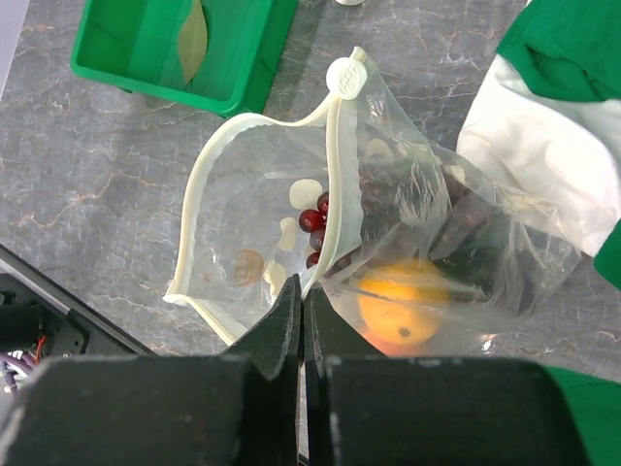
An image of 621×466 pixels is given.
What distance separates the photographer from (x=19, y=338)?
47.8cm

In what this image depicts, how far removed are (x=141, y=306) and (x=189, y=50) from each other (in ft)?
1.01

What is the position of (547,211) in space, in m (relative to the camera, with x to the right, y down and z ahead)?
(0.187, -0.018, 0.294)

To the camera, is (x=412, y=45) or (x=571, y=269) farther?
(x=412, y=45)

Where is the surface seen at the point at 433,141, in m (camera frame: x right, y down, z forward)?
(0.112, -0.084, 0.341)

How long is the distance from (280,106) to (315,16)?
98mm

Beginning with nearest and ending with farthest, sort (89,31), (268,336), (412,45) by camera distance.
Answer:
(268,336) < (412,45) < (89,31)

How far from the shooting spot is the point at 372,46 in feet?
1.21

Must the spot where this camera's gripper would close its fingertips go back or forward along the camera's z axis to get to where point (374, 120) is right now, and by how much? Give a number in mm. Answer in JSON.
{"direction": "forward", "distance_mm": 38}

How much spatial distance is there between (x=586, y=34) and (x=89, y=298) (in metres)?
0.58

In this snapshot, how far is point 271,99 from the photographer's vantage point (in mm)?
406

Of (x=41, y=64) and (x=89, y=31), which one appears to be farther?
(x=41, y=64)

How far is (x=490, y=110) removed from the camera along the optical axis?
0.31 m

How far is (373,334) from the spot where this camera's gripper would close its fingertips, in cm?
12.6

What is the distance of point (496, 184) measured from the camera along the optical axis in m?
0.31

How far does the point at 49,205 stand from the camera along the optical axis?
529mm

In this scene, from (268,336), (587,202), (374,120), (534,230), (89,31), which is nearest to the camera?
(268,336)

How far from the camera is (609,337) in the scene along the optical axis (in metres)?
0.29

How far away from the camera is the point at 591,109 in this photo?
289 mm

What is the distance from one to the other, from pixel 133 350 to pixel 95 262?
0.416 feet

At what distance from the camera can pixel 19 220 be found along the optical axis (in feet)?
1.81

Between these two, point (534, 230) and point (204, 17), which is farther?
point (204, 17)

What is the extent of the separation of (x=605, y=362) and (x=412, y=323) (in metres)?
0.16

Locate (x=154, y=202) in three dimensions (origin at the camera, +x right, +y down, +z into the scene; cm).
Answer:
(-18.6, -3.8, 45.8)

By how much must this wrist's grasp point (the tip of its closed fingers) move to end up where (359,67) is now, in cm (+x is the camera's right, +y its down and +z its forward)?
(2.3, -9.1, 1.1)

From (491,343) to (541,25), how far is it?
9.91 inches

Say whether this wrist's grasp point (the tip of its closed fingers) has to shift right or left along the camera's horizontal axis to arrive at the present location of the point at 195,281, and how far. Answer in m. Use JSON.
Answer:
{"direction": "left", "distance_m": 0.064}
